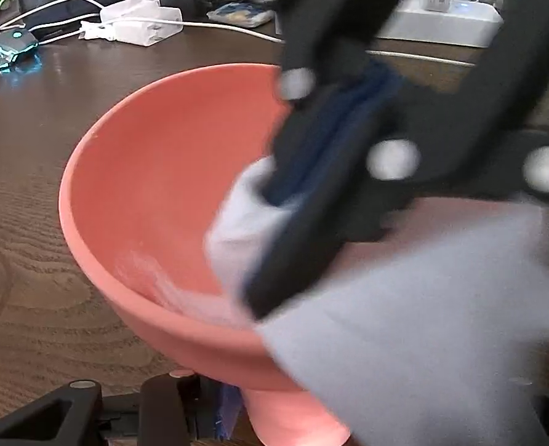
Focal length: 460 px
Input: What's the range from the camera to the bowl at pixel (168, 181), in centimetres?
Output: 15.4 cm
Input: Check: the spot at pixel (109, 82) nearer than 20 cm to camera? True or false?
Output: false
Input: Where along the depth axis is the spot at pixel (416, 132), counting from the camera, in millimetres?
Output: 75 mm
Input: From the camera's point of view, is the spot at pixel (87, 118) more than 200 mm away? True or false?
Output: true
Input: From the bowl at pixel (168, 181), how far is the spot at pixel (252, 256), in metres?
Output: 0.069 m
